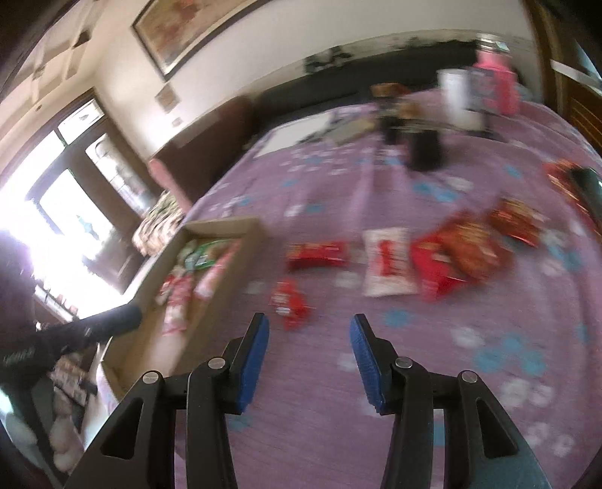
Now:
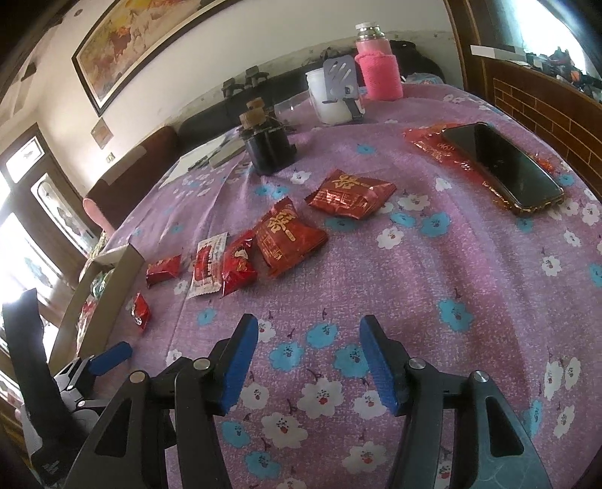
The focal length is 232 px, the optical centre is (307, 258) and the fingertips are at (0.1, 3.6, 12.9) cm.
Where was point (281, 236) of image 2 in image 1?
[482, 249]
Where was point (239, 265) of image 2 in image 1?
[445, 270]
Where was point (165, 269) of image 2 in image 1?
[328, 255]
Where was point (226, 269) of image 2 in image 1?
[426, 272]
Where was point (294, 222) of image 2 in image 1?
[489, 237]
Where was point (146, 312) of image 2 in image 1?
[305, 305]
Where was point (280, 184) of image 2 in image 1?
[442, 187]
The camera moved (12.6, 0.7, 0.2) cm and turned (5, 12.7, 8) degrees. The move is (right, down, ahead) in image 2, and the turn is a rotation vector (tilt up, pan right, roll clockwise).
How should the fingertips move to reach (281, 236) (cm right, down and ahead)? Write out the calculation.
In image 1: (482, 249)
Lens distortion: too large to triangulate
Depth by eye ≈ 18.0 cm
Right of the camera = (x - centre x) · depth / focal length = (281 - 307) · 18.0 / 232 = -2.0 cm
Down from the camera = (y - centre y) · depth / focal length = (236 - 258) · 18.0 / 232 = -1.7 cm
From the fingertips = (right, down, depth) - fingertips = (-2.0, -1.7, 18.0) - (0.1, 3.6, 12.9) = (-2.1, -5.3, 5.1) cm
Between the fingers? no
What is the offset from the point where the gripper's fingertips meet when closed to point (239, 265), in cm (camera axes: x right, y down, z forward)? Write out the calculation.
In image 1: (445, 270)
Lens distortion: too large to triangulate
Depth by eye ≈ 17.4 cm
Right of the camera ≈ -5.3 cm
Down from the camera ≈ 0.5 cm
From the fingertips = (right, down, depth) - fingertips = (-5.3, 0.5, 17.4) - (0.1, 3.6, 12.9) = (-5.4, -3.1, 4.5) cm
Between the fingers? no
